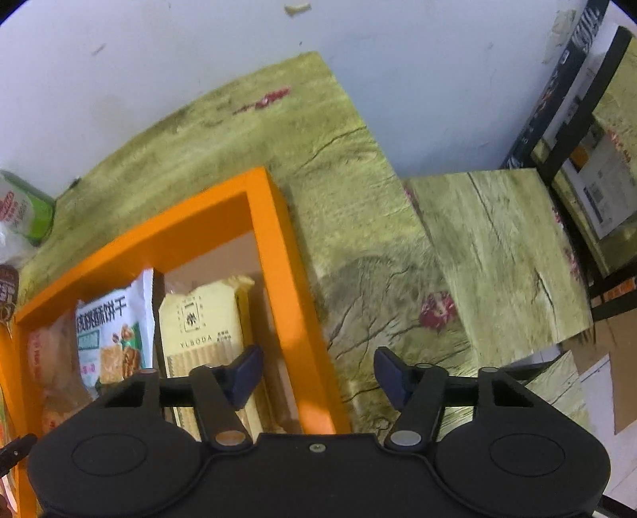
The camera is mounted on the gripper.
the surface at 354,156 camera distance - 237mm.
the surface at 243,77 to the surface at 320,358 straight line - 351mm.
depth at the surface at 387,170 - 227mm.
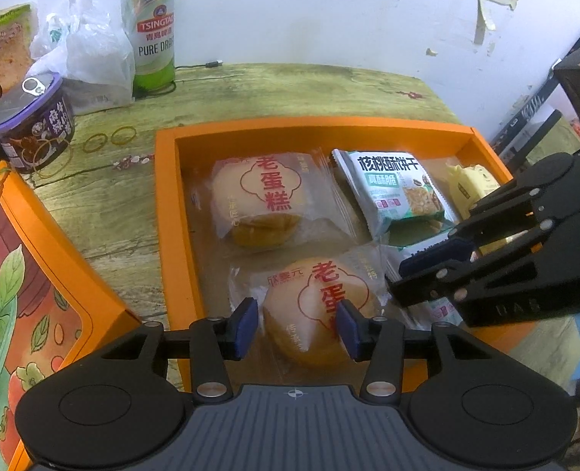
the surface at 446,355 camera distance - 69mm.
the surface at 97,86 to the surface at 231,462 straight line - 379mm.
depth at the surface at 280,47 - 367mm.
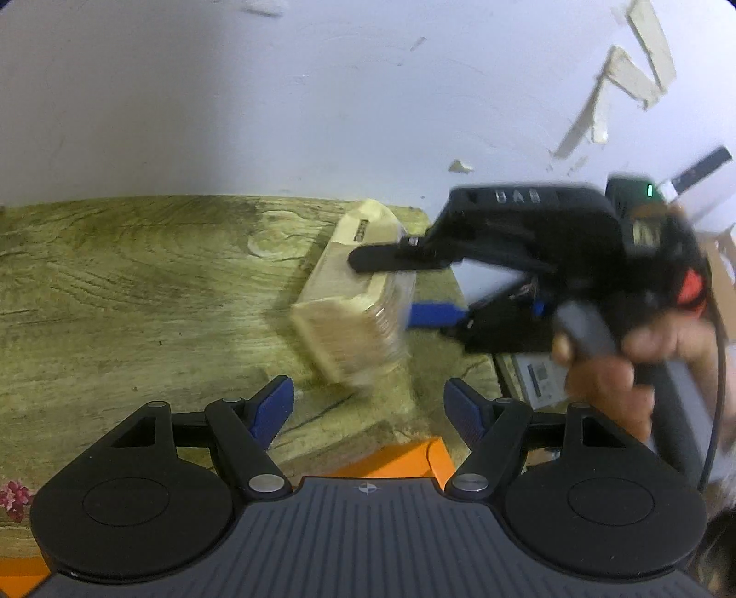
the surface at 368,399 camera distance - 220mm.
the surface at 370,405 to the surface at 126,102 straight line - 243mm.
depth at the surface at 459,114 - 237mm.
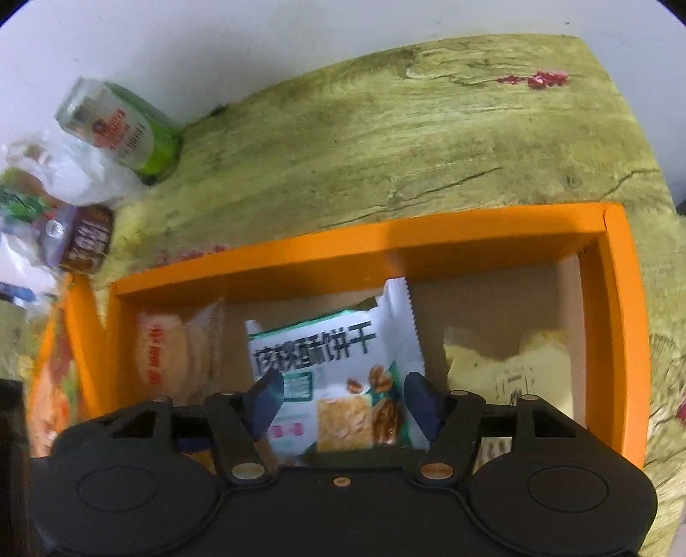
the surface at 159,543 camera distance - 33mm.
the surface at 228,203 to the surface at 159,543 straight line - 281mm.
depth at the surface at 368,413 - 157mm.
